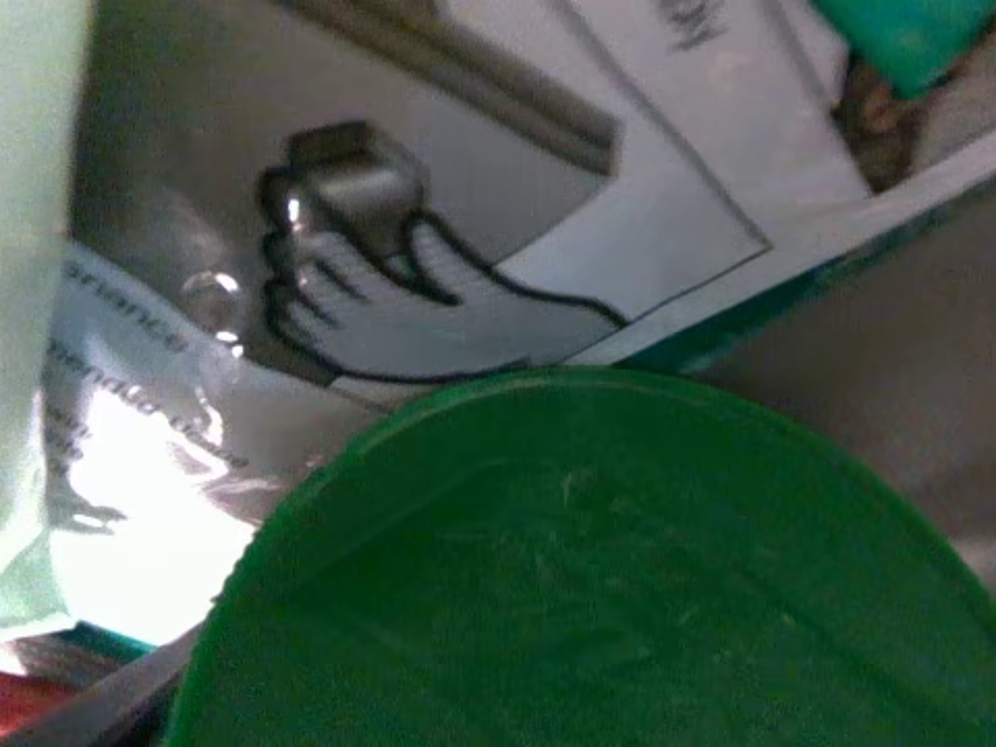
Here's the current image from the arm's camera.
- Measure how far the green lid at column 590, row 563 sits above or below the gripper's centerline in the wrist view. [millimetres] A rough figure will do. Number only. Use signs: + is up.
= +30
- lateral delta fingertips to the green lid at column 590, row 563
[millimetres] A rough figure will do. Number only. Count right as positive.
= +3
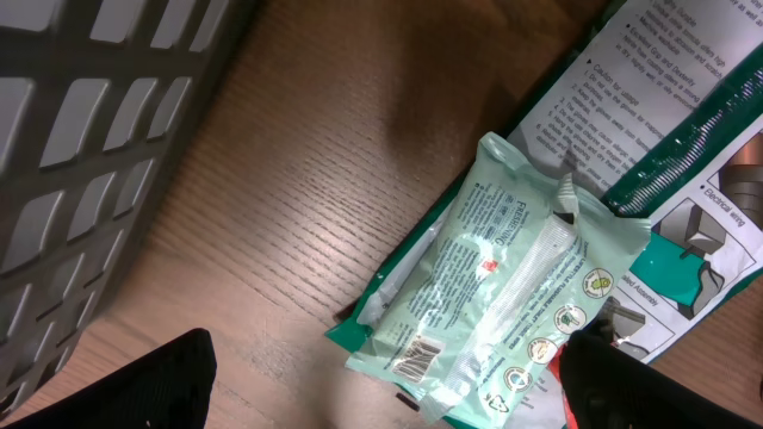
- lateral delta fingertips to the pale green wipes packet at column 509, row 284
[millimetres] A rough figure will do. Number only. Count right as positive.
= +54
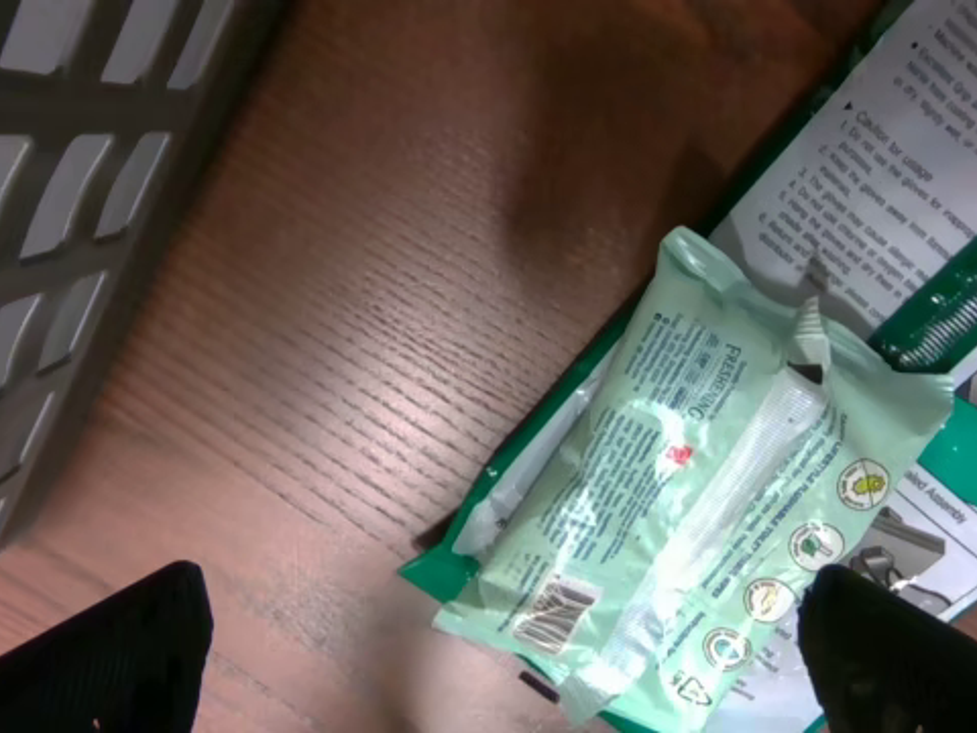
- lateral delta fingertips to the pale green pouch at column 727, row 467
[millimetres] A rough figure will do. Number only. Use signs: + is right.
= +57
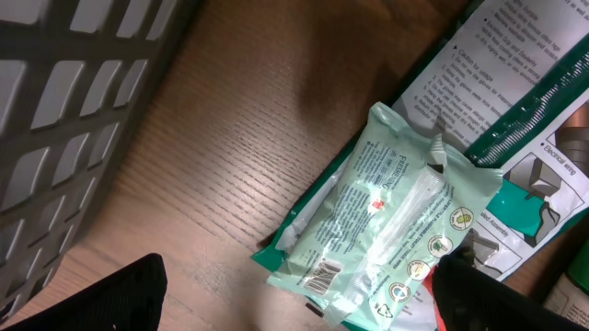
- lateral delta fingertips to the pale green packet at column 393, row 217
[millimetres] A rough figure will do. Number only. Use signs: + is right.
= +54
